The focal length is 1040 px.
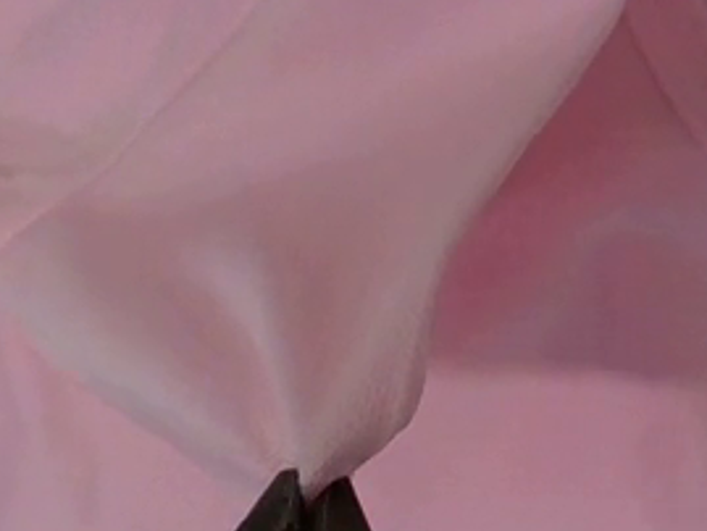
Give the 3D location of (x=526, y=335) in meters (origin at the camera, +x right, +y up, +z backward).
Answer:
(0.039, -0.016, -0.233)

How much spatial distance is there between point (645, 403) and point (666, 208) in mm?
42

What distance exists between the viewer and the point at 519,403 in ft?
0.78

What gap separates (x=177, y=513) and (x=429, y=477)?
89 millimetres

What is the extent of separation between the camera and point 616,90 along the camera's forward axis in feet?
0.71

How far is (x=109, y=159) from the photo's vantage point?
0.29m

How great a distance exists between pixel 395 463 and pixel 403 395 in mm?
100

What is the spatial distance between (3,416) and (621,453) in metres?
0.21

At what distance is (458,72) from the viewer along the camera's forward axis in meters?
0.21

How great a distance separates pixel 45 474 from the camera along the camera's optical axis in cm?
33.0

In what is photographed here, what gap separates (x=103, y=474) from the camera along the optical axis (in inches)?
12.44

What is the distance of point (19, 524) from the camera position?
1.123 feet

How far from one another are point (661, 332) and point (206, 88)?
119 mm

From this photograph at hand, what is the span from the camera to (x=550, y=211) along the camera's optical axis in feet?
0.74

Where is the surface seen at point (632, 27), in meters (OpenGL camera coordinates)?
(0.056, 0.047, -0.212)

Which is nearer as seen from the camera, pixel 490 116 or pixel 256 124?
pixel 490 116

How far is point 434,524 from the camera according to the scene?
0.25 metres

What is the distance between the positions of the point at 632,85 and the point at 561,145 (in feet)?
0.06

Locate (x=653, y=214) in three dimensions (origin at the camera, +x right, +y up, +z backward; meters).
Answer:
(0.062, 0.010, -0.215)
